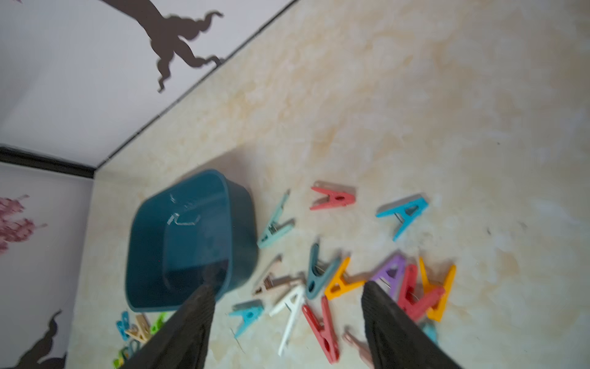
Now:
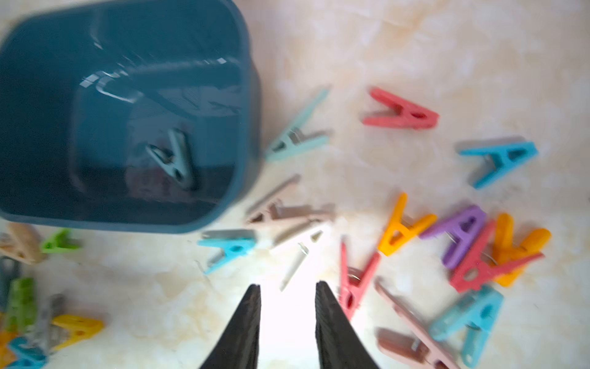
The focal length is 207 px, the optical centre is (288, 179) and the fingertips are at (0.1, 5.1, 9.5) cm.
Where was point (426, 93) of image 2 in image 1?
[347, 179]
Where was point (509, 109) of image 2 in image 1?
[404, 175]
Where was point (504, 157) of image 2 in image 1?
[403, 214]
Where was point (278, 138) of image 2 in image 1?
[264, 232]
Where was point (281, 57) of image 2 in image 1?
[261, 179]
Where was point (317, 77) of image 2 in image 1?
[282, 186]
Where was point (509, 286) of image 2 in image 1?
[441, 320]
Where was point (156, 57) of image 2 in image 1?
[200, 198]
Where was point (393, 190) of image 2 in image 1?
[340, 252]
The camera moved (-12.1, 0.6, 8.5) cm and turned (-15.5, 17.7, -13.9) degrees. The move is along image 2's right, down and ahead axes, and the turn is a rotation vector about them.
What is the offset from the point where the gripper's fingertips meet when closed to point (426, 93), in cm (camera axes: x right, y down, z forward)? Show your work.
In image 1: (347, 179)
Lens distortion: small
Without the rotation = (347, 179) rotated by (15.5, -17.7, 13.9) degrees = (288, 129)
Parallax in x = 288 - 426 = -138 px
Pixels from centre = 288 - 288 = 0 px
Depth = (focal length * move right - pixels from centre * move ahead) / parallax = (207 * (-12.1) - 0 * 8.5) / (-138) = (-2504.7 - 0) / (-138) = -2504.7 / (-138) = 18.1 cm
Right of the camera ~ 12.1 cm
Down from the camera ~ -7.0 cm
Offset = (right, down, depth) - fingertips = (12.1, -7.0, 18.1) - (0.1, 5.1, 9.5) = (12.0, -12.1, 8.6) cm
Between the fingers? no
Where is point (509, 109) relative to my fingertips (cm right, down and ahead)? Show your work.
In image 1: (404, 175)
Lens distortion: small
Without the rotation = (404, 175) rotated by (15.5, -17.7, 13.9) degrees = (337, 140)
Parallax in x = 337 - 509 = -172 px
Pixels from centre = 337 - 288 = 49 px
Depth = (focal length * move right - pixels from centre * move ahead) / parallax = (207 * (-12.1) - 49 * 8.5) / (-172) = (-2504.7 - 416.5) / (-172) = -2921.2 / (-172) = 17.0 cm
Right of the camera ~ 18.3 cm
Down from the camera ~ -5.4 cm
Offset = (right, down, depth) - fingertips = (18.3, -5.4, 17.0) - (0.1, 5.1, 9.5) = (18.2, -10.5, 7.5) cm
Between the fingers? no
